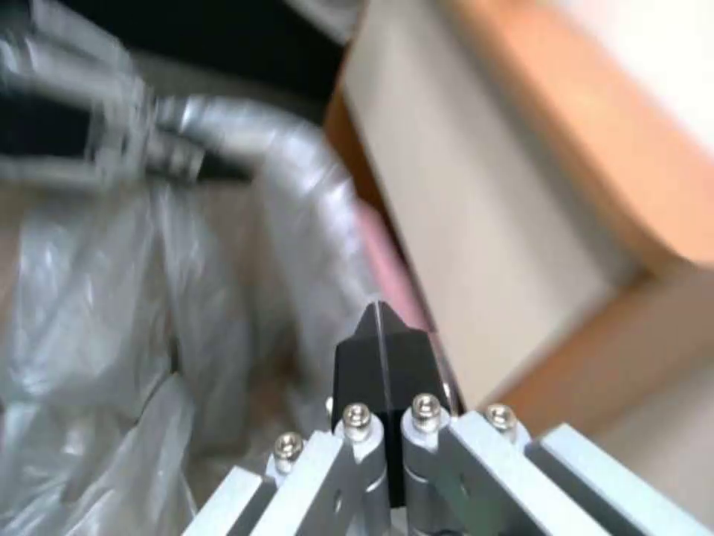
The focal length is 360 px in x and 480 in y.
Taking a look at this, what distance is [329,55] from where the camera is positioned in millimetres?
547

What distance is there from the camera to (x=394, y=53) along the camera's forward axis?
37.6cm

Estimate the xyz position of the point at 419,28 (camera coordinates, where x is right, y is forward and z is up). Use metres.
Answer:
(0.059, 0.341, 0.173)

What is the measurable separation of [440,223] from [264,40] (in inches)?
14.16

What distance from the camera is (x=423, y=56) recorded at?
335 mm

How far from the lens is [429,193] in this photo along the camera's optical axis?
1.079 feet

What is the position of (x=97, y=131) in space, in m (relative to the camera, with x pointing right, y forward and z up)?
(-0.135, 0.185, 0.054)

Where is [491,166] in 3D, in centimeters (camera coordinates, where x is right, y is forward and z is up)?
(10.1, 26.9, 5.9)

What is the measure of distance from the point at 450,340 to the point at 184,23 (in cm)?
46.4

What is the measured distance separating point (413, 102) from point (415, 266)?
119 millimetres

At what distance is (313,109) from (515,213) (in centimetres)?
42.7

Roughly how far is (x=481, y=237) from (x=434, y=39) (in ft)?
0.48

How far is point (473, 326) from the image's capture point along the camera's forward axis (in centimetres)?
29.1

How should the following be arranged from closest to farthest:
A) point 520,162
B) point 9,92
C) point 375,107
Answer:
point 9,92
point 520,162
point 375,107

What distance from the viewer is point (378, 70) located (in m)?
0.40

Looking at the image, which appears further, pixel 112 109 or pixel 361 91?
pixel 361 91

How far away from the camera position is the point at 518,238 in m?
0.25

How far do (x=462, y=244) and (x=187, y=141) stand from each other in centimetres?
21.1

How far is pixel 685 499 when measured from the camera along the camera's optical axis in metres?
0.43

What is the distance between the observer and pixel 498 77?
25.2cm

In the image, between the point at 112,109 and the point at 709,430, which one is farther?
the point at 709,430

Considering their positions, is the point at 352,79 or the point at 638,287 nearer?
the point at 638,287

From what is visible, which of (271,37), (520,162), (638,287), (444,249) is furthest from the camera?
(271,37)
